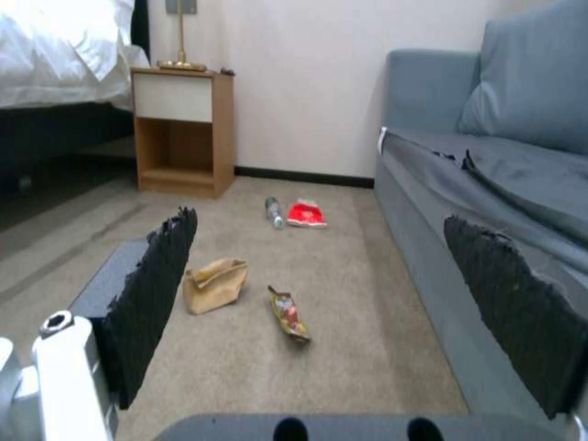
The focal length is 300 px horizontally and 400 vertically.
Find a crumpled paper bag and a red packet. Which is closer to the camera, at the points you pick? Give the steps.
Crumpled paper bag: at (216, 284), depth ~ 78.2 cm
Red packet: at (306, 214), depth ~ 124.7 cm
Comparison: 78.2 < 124.7
Closer to the camera: crumpled paper bag
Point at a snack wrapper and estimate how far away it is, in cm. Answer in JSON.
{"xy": [287, 312], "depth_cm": 74.9}
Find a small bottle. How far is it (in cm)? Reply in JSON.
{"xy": [273, 212], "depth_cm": 123.0}
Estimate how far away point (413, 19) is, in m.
1.547
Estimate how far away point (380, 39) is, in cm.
158.6
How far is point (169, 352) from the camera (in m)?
0.632
